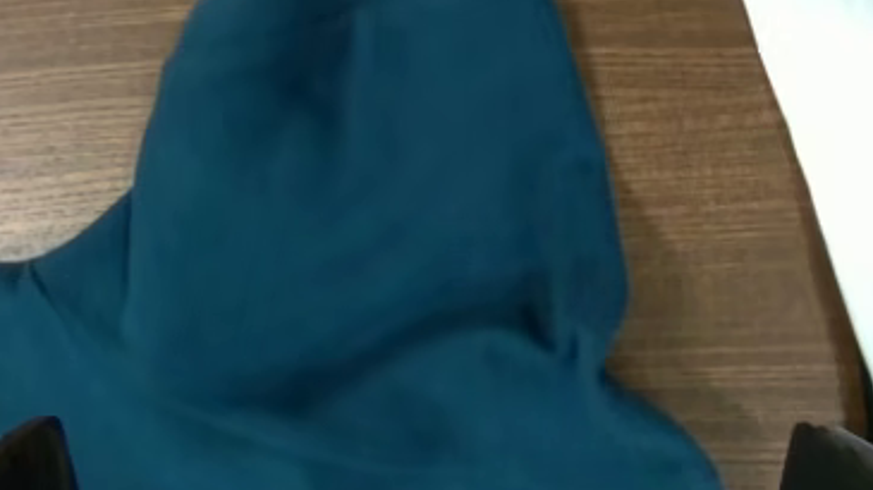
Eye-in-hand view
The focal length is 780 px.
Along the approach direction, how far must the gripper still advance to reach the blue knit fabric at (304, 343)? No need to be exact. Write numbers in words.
thirteen centimetres
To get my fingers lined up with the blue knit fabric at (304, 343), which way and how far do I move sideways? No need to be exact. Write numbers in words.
left by five centimetres
